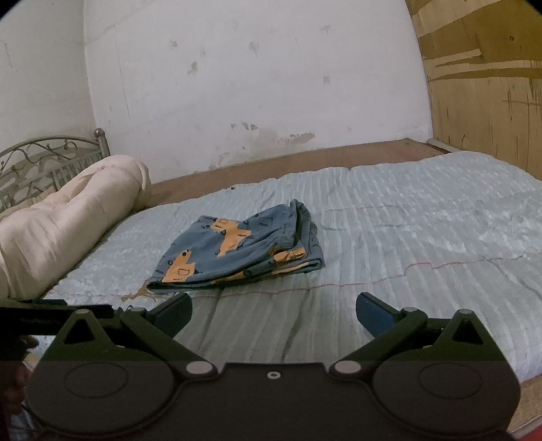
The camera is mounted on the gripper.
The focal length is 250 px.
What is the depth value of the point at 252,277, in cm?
29.9 cm.
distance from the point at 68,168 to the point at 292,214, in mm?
1767 mm.
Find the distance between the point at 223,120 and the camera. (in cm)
143.8 cm.
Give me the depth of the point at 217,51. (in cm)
122.6 cm.
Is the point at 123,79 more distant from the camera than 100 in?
No.
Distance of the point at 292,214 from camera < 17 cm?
No.
